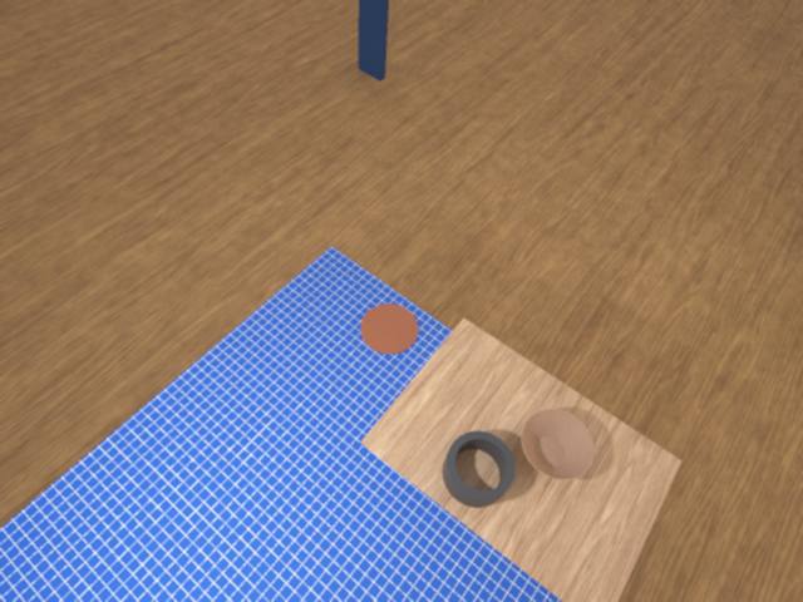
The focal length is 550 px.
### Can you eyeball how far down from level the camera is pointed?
56°

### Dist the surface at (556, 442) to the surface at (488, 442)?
12.7cm

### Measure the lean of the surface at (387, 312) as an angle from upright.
90°

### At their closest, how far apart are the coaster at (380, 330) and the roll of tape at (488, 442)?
18.4cm

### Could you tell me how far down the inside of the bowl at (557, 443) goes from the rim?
3.9cm

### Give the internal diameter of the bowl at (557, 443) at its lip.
10.8cm

